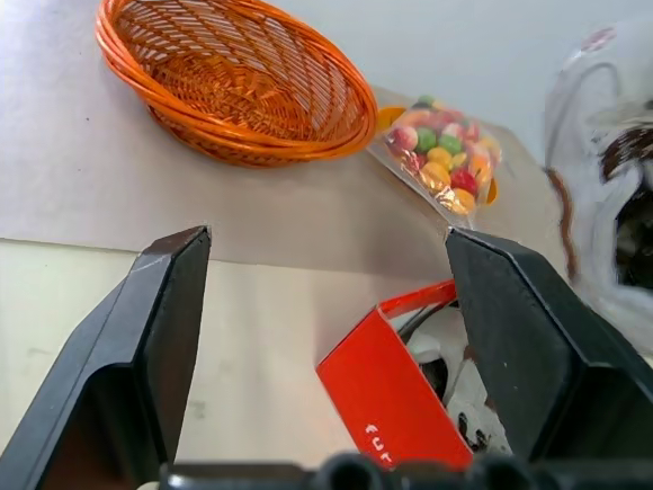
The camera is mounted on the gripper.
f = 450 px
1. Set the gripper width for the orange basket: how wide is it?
about 22.1 cm
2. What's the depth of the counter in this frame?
about 28.6 cm
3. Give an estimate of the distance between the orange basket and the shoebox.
about 32.7 cm
